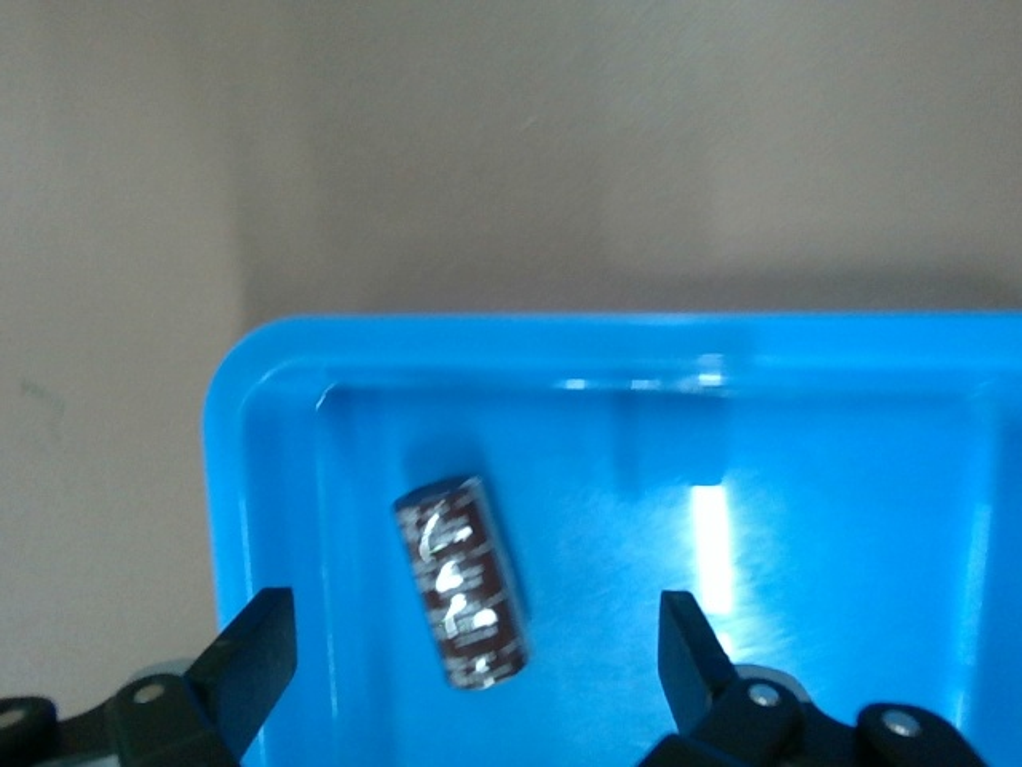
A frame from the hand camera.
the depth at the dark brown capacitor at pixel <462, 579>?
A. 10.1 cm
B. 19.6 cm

B

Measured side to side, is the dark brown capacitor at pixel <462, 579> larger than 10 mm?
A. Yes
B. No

A

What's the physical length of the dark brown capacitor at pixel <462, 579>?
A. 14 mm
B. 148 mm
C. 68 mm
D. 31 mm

C

